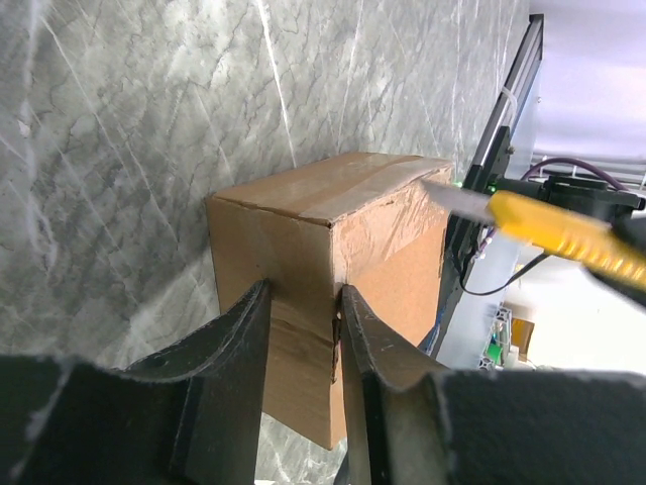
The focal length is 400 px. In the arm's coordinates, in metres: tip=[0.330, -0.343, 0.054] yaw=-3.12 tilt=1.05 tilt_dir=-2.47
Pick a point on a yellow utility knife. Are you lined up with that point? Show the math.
Yellow utility knife: pixel (568, 234)
Going straight down, the gripper lands at: (227, 265)
Error right in the image: about 0.062 m
Error up in the image: about 0.022 m
Image right, in the arm's axes = (cos(yaw), sin(yaw)) = (cos(-3.12), sin(-3.12)) = (-1.000, -0.022)
Image up, in the arm's axes = (-sin(yaw), cos(yaw)) = (0.022, -1.000)
Move = error right * image right + error up * image up = 0.062 * (-1.000, -0.022) + 0.022 * (0.022, -1.000) = (-0.062, -0.023) m
Goal = tip + move = (0.330, -0.343) + (-0.062, -0.023) = (0.268, -0.366) m
Length of the move = sqrt((-0.062)^2 + (-0.023)^2) = 0.066 m
Lined up (within 0.02 m)? 0.066 >= 0.02, so no
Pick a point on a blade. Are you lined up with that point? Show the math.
Blade: pixel (469, 204)
Going straight down, the gripper lands at: (227, 265)
Error right in the image: about 0.059 m
Error up in the image: about 0.028 m
Image right, in the arm's axes = (cos(yaw), sin(yaw)) = (cos(-3.12), sin(-3.12)) = (-1.000, -0.022)
Image up, in the arm's axes = (-sin(yaw), cos(yaw)) = (0.022, -1.000)
Move = error right * image right + error up * image up = 0.059 * (-1.000, -0.022) + 0.028 * (0.022, -1.000) = (-0.058, -0.029) m
Goal = tip + move = (0.330, -0.343) + (-0.058, -0.029) = (0.272, -0.372) m
Length of the move = sqrt((-0.058)^2 + (-0.029)^2) = 0.065 m
Lined up (within 0.02 m)? 0.065 >= 0.02, so no
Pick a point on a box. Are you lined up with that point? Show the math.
Box: pixel (319, 226)
Going straight down, the gripper lands at: (227, 265)
Error right in the image: about -0.010 m (as if seen from straight overhead; perspective puts the point's pixel right of the landing spot)
Error up in the image: about 0.030 m
Image right, in the arm's axes = (cos(yaw), sin(yaw)) = (cos(-3.12), sin(-3.12)) = (-1.000, -0.022)
Image up, in the arm's axes = (-sin(yaw), cos(yaw)) = (0.022, -1.000)
Move = error right * image right + error up * image up = -0.010 * (-1.000, -0.022) + 0.030 * (0.022, -1.000) = (0.011, -0.030) m
Goal = tip + move = (0.330, -0.343) + (0.011, -0.030) = (0.341, -0.373) m
Length of the move = sqrt(0.011^2 + (-0.030)^2) = 0.032 m
Lined up (within 0.02 m)? 0.032 >= 0.02, so no
